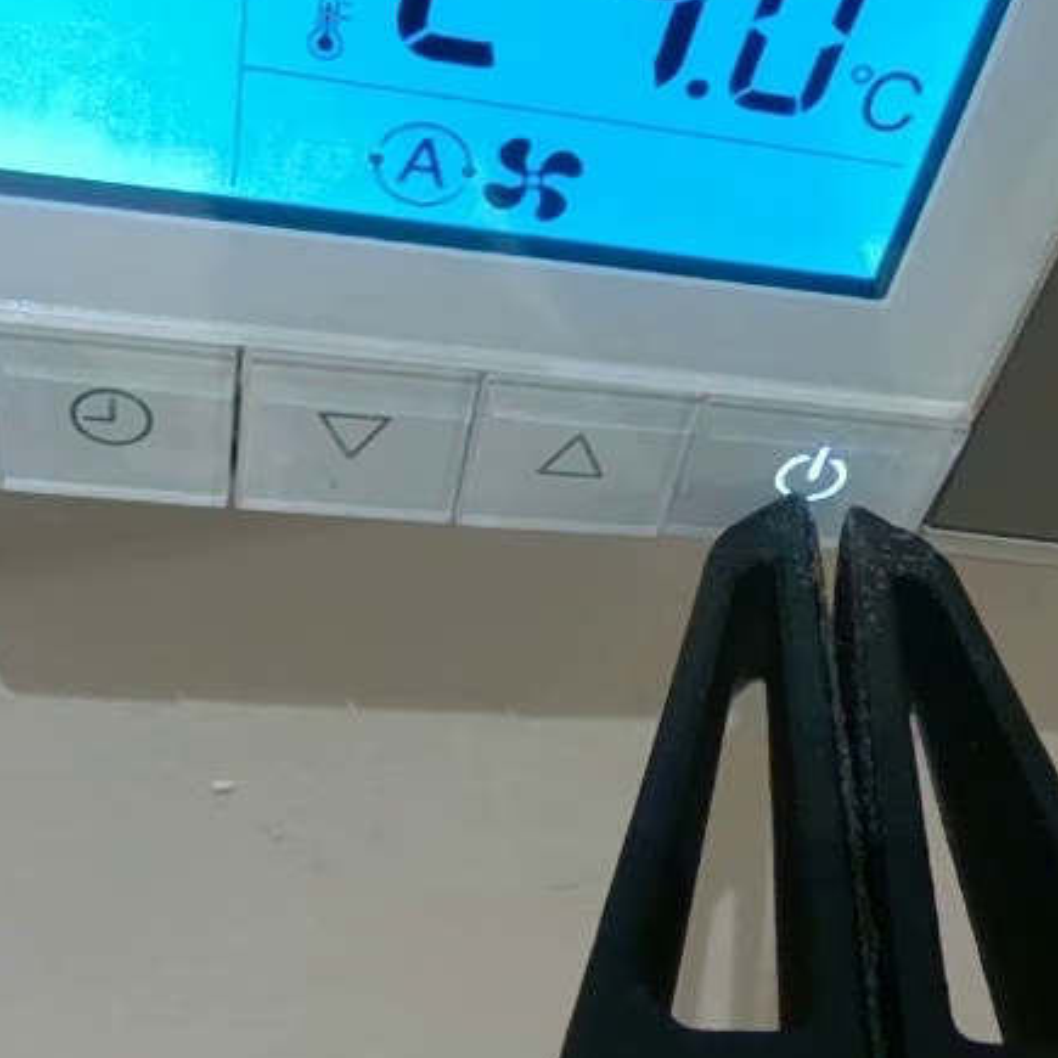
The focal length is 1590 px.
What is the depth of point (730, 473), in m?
0.122
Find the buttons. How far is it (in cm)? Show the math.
Position in the image: (351, 441)
Endpoints: (241, 432), (464, 449)
Size in pixels = sqrt((464 - 241)^2 + (449 - 432)^2) = 224 px
Actual size: about 1.6 cm
Distance from the camera = focal length * actual size / size in pixels = 1590 * 1.6 / 224 = 11.4 cm
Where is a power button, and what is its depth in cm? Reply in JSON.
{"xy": [813, 470], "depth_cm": 12.2}
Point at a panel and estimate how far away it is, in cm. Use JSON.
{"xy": [353, 288], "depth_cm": 10.5}
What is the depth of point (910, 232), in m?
0.107
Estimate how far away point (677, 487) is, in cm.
12.2
